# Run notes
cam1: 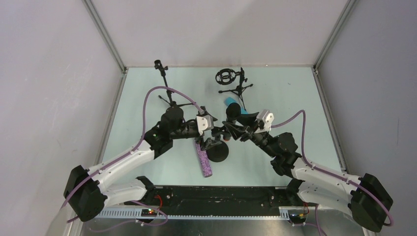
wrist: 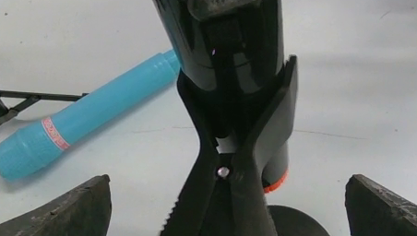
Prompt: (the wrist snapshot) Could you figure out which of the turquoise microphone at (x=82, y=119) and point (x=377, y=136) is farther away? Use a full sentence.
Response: Given the turquoise microphone at (x=82, y=119) and point (x=377, y=136), the farther one from the lens is the turquoise microphone at (x=82, y=119).

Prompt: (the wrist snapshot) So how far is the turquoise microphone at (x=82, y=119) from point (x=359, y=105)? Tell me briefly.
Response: Straight-line distance, the turquoise microphone at (x=82, y=119) to point (x=359, y=105): 27.3 centimetres.

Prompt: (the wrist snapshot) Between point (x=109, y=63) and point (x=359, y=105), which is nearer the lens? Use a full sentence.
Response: Looking at point (x=359, y=105) and point (x=109, y=63), what sits nearer the lens is point (x=359, y=105).

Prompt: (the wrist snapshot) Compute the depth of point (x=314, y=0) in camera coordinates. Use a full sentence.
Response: Point (x=314, y=0) appears at a camera distance of 44.4 centimetres.

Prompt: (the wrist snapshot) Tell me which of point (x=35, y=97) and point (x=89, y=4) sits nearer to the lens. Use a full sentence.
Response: Comparing point (x=35, y=97) with point (x=89, y=4), the nearer to the camera is point (x=35, y=97).

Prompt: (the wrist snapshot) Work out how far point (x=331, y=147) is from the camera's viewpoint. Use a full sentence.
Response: Looking through the camera, point (x=331, y=147) is about 36.0 centimetres away.

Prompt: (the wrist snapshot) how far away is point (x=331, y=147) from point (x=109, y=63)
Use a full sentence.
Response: The distance from point (x=109, y=63) to point (x=331, y=147) is 27.0 centimetres.

